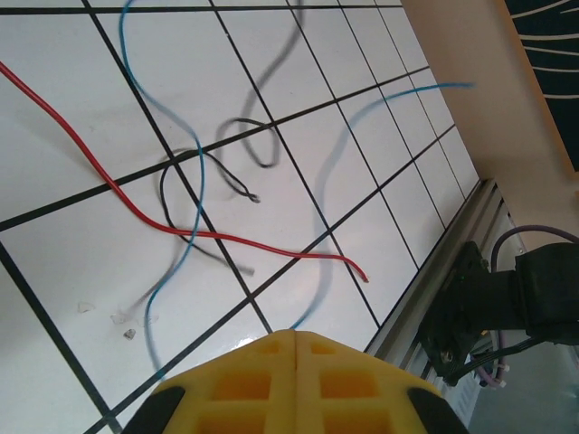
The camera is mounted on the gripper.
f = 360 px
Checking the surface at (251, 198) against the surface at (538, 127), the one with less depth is the surface at (251, 198).
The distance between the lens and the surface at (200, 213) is 225 mm.
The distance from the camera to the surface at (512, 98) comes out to 569 mm.
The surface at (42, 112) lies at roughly 180 mm from the camera.
